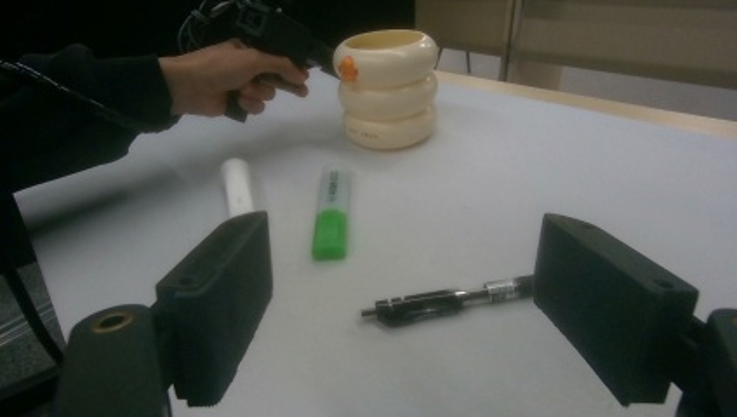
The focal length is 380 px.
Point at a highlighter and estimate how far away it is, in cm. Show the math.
Position in the image: (331, 221)
Opposite edges: (318, 212), (346, 213)
Size in the image = sqrt((346 - 318)^2 + (213 - 212)^2) = 28 px
Actual size: about 2.2 cm
Distance = focal length * actual size / size in the image = 380 * 2.2 / 28 = 29.9 cm
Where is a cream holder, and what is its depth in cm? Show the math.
Position in the image: (385, 59)
Opposite edges: (339, 89), (435, 89)
Size in the image = 435 - 339 = 96 px
Actual size: about 9.2 cm
Distance = focal length * actual size / size in the image = 380 * 9.2 / 96 = 36.4 cm
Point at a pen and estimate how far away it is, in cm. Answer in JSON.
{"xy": [397, 311], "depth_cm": 21.6}
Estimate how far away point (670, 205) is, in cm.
28.0
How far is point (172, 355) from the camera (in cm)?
6.4
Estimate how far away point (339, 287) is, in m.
0.25
